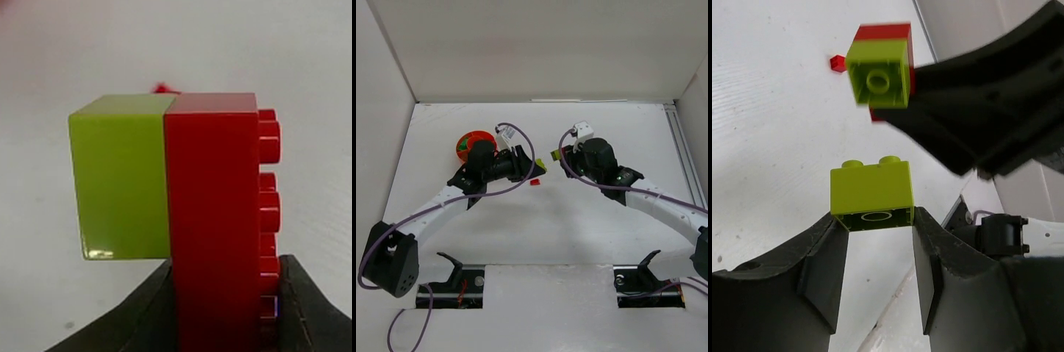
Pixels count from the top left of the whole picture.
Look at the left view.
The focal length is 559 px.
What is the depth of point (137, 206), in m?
0.117
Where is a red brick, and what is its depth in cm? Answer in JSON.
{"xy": [214, 221], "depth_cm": 11.9}
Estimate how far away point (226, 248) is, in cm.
12.0
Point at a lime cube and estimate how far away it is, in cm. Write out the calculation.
Pixel: (123, 177)
Endpoints: (73, 177), (165, 177)
Apparent size = 165 - 73 = 92 px
Actual size ≈ 1.9 cm
Distance from the camera = focal length × actual size / apparent size = 559 × 1.9 / 92 = 11.5 cm
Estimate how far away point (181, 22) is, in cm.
34.9
